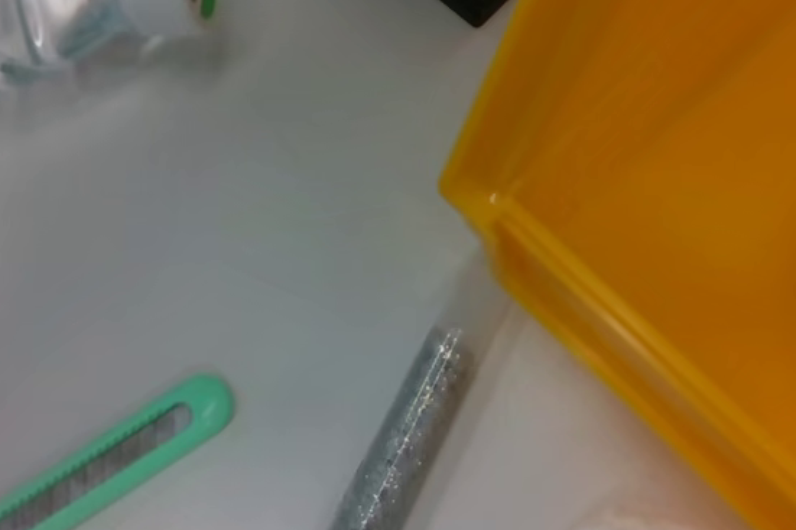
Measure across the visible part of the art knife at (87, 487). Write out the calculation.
Physical size ≈ 1.6 cm
Edges: (68, 457), (101, 509)
Apparent size = √((101 − 68)² + (509 − 457)²) = 62 px
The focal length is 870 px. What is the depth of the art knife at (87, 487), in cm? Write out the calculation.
Distance = focal length × physical size ÷ apparent size = 870 × 1.6 ÷ 62 = 22.5 cm
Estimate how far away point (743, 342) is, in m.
0.224
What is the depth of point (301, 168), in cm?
24.9
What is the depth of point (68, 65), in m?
0.247
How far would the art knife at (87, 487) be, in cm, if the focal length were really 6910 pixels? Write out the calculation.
Distance = focal length × physical size ÷ apparent size = 6910 × 1.6 ÷ 62 = 178.3 cm
